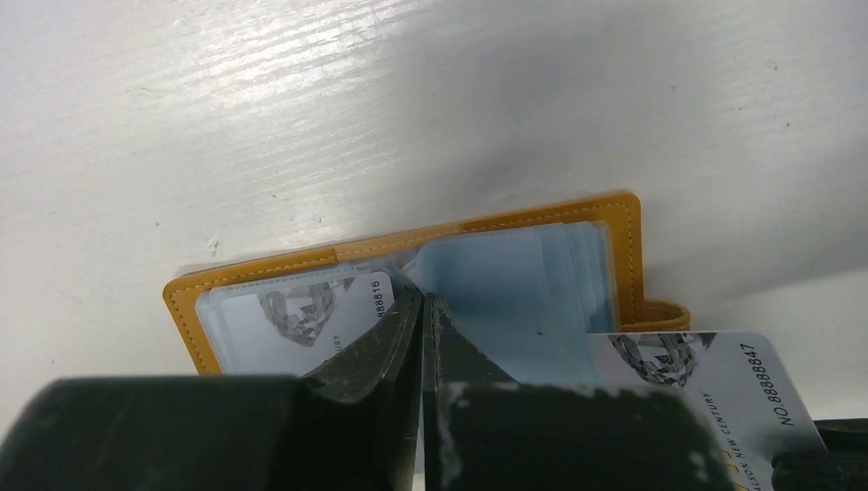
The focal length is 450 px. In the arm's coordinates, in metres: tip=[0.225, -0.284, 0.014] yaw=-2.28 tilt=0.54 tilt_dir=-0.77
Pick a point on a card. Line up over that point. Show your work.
Card: at (722, 365)
Going straight down, the gripper lands at: (426, 292)
Gap right in the picture ≈ 0.075 m
Gap up in the picture ≈ 0.001 m
Picture right, in the arm's axes = (cos(yaw), sin(yaw)) = (cos(-2.28), sin(-2.28)) = (-0.651, -0.759)
Picture up, in the arm's axes = (-sin(yaw), cos(yaw)) = (0.759, -0.651)
Move = gap right * picture right + gap up * picture up = 0.075 * (-0.651, -0.759) + 0.001 * (0.759, -0.651) = (-0.048, -0.058) m
Target = tip + move = (0.225, -0.284) + (-0.048, -0.058) = (0.177, -0.342) m
Length of the move = sqrt((-0.048)^2 + (-0.058)^2) = 0.075 m
Lined up before moving (within 0.02 m)? 0.075 >= 0.02, so no
